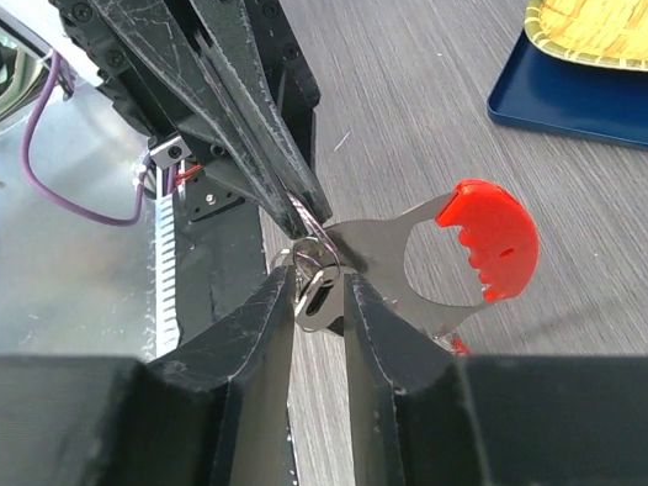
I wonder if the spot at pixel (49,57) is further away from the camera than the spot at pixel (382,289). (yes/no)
Yes
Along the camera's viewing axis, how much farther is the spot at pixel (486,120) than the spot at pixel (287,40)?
About 21.1 centimeters
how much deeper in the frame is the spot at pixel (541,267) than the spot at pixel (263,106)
About 19.3 centimeters
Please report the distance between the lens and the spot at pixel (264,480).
About 8.7 centimeters
